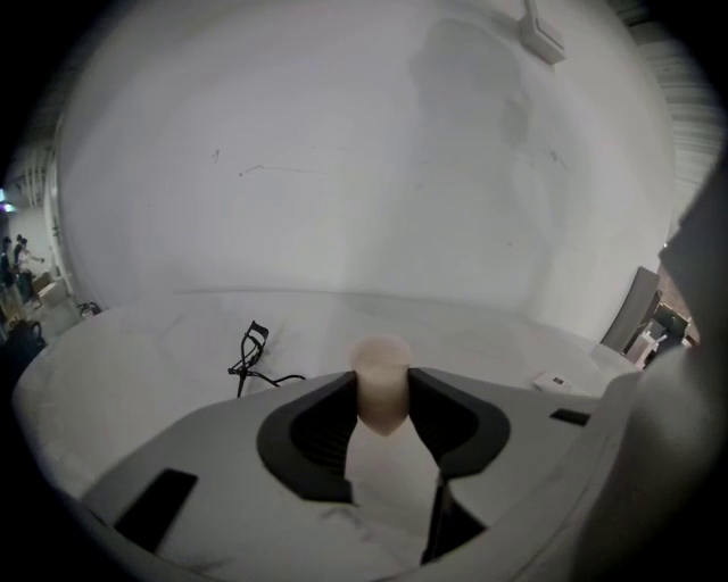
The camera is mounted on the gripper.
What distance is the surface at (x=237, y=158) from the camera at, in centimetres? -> About 16.8 centimetres from the camera.
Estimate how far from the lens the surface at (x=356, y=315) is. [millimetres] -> 215 millimetres from the camera.
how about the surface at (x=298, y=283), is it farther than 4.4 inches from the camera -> Yes
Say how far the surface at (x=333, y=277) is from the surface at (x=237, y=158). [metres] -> The distance is about 0.229 metres.
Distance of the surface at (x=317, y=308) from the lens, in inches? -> Roughly 8.5 inches from the viewpoint.
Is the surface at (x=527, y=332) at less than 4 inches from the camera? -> No
